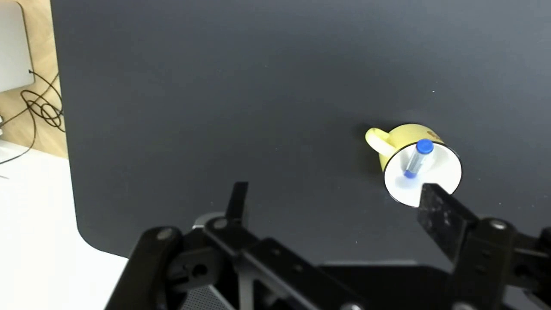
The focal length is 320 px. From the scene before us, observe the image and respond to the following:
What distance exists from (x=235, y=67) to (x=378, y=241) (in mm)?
383

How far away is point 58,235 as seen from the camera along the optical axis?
1302mm

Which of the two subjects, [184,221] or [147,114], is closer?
[147,114]

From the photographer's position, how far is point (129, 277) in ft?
0.288

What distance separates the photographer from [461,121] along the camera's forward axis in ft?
1.475

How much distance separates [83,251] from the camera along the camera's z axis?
1262 millimetres

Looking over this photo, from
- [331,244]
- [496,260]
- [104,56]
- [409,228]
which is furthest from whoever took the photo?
[331,244]

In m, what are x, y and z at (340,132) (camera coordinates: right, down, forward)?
(0.097, -0.038, 0.487)

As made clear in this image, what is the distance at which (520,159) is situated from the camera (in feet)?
1.502

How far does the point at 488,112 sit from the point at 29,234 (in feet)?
5.272

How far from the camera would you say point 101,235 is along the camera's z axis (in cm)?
67.1

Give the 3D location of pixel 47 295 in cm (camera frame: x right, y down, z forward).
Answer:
(-81.4, 49.2, 112.1)

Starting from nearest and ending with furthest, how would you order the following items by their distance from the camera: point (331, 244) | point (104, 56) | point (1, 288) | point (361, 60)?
point (361, 60), point (104, 56), point (331, 244), point (1, 288)

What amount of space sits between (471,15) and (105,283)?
1343 mm

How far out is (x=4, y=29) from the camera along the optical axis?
4.057 ft

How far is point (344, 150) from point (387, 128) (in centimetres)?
7.2

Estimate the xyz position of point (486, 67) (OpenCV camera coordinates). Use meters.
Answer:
(0.275, -0.117, 0.416)

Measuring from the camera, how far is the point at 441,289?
0.275 feet

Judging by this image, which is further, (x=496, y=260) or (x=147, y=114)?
(x=147, y=114)

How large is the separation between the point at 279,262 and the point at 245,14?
41.9 cm

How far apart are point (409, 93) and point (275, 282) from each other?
0.426 metres

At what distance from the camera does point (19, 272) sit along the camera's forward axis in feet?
3.848
